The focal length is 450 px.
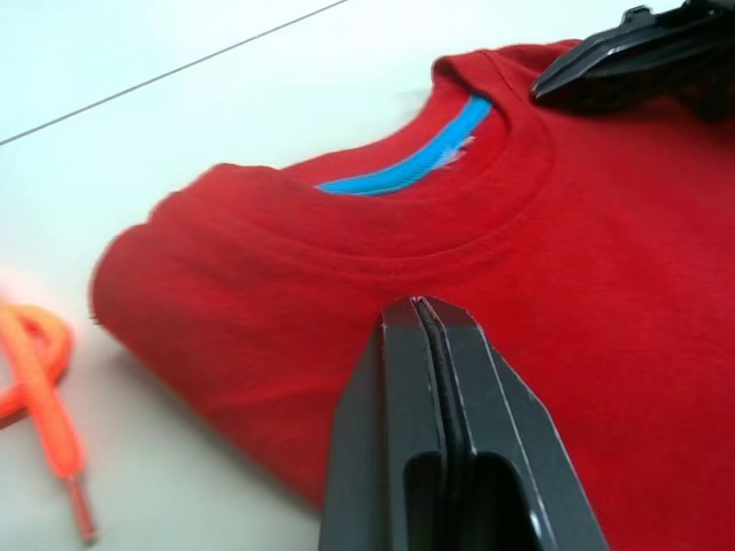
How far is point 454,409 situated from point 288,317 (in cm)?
4.9

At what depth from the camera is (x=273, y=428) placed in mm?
87

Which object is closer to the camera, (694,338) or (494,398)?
(494,398)

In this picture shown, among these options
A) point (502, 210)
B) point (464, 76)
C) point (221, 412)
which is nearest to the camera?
point (221, 412)

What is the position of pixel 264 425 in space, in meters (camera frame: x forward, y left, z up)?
(0.088, 0.020, -0.029)

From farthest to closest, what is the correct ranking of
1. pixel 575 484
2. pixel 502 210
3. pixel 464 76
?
pixel 464 76 > pixel 502 210 > pixel 575 484

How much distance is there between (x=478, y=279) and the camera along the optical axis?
0.371 feet

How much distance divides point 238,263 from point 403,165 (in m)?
0.07

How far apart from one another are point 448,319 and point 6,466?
3.97 inches

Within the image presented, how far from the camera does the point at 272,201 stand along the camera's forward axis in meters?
0.12

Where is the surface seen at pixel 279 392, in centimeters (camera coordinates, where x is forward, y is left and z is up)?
(9.0, 1.8, -2.4)

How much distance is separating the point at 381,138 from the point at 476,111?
0.04 m

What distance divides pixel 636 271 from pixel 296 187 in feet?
0.31

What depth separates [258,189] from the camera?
0.12 m

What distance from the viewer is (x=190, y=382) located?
0.09m

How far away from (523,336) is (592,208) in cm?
5.9

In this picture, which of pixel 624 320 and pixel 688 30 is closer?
pixel 624 320

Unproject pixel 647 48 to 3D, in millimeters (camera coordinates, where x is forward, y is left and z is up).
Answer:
(181, -114, 92)

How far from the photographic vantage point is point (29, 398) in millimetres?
100

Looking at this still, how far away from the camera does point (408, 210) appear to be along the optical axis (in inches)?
4.89

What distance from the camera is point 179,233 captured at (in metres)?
0.11

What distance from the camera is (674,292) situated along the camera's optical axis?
0.384ft

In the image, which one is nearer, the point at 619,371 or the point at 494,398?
the point at 494,398
